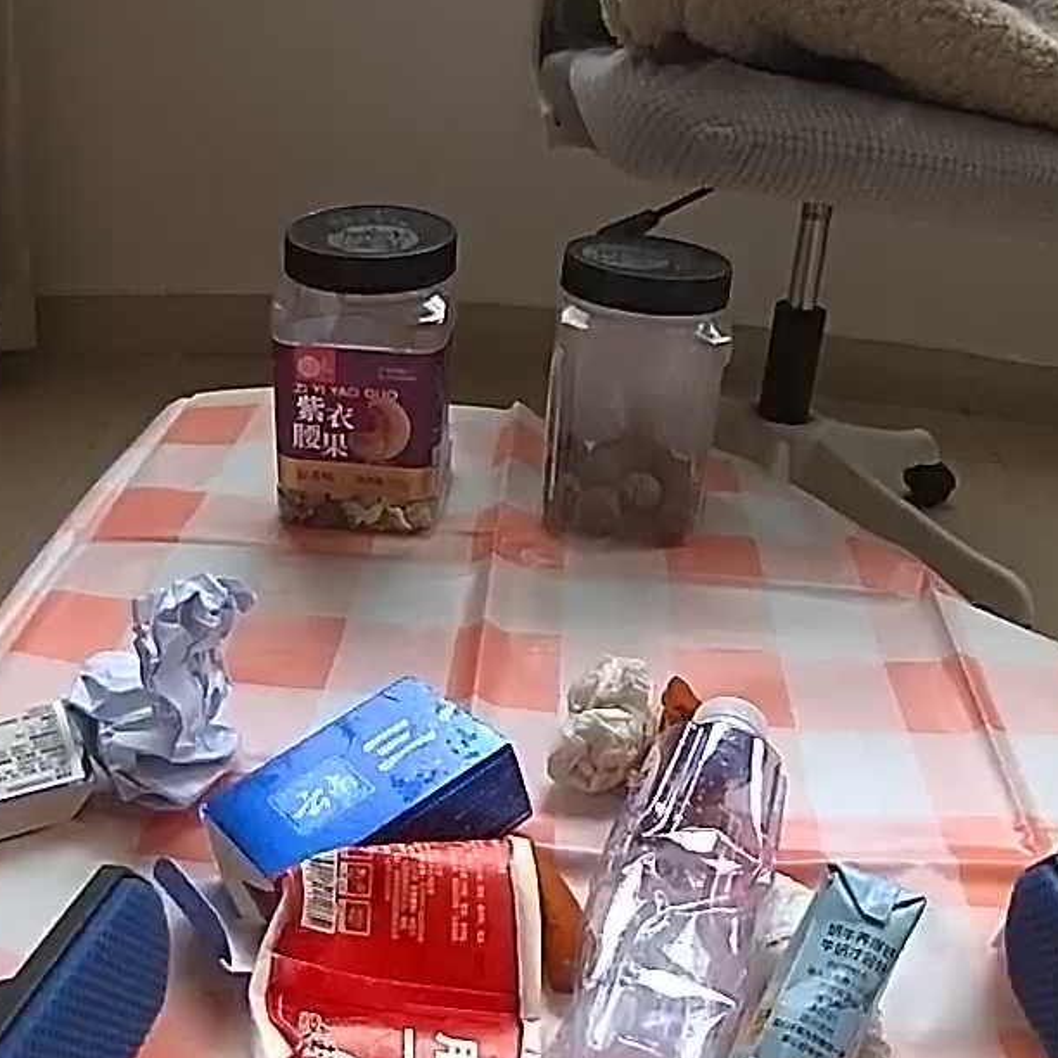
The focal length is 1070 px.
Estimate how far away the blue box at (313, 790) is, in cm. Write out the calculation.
Physical size ≈ 11.5 cm
Endpoints: (204, 818), (508, 742)
Size in pixels = sqrt((508 - 204)^2 + (818 - 742)^2) = 313 px
Distance from the camera = focal length * physical size / size in pixels = 1070 * 11.5 / 313 = 39.3 cm
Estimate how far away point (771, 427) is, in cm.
100.7
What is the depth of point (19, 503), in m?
1.08
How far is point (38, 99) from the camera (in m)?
1.22
